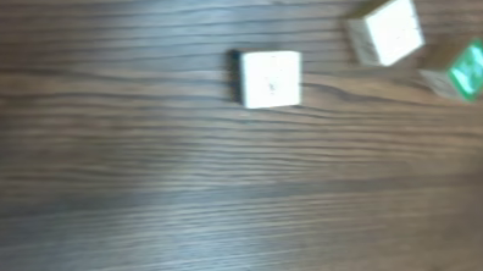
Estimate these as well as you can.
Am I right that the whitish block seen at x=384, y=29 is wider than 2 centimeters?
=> yes
